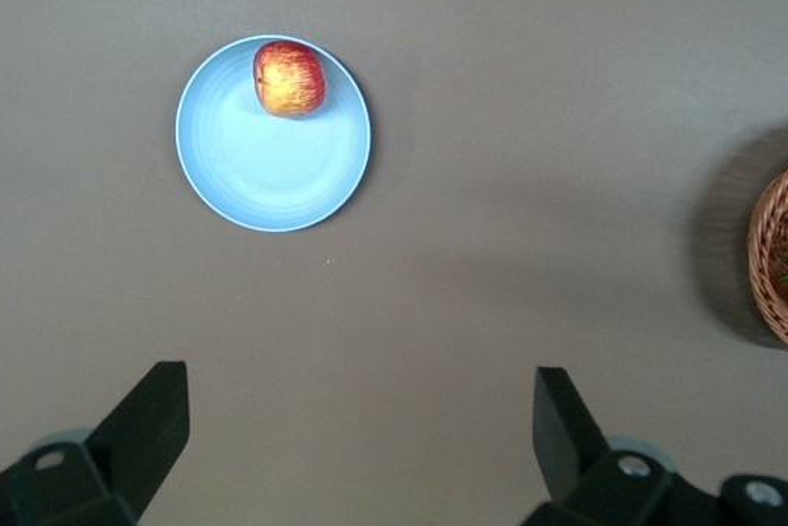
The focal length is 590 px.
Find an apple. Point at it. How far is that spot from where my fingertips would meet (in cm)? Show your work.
Where the fingertips would meet: at (362, 401), depth ≈ 16.4 cm
Apple: at (288, 73), depth ≈ 54.3 cm
Forward = object depth − fingertip depth = 54.3 − 16.4 = 37.9 cm
Right of the fingertips ≈ -9.2 cm
Down from the fingertips ≈ -16.0 cm
Distance = √(forward² + right² + down²) = √(37.9² + (-9.2)² + (-16.0)²) = 42.2 cm
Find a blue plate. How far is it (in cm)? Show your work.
Location: (275, 173)
Opposite edges: (176, 133), (370, 133)
Size in pixels = 370 − 176 = 194 px
Actual size ≈ 19.8 cm
Distance = focal length × actual size ÷ size in pixels = 590 × 19.8 ÷ 194 = 60.2 cm
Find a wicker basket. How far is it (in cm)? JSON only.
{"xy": [779, 211], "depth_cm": 54.8}
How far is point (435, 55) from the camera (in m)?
0.604
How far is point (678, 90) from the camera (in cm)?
60.2
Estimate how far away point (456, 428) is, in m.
0.659
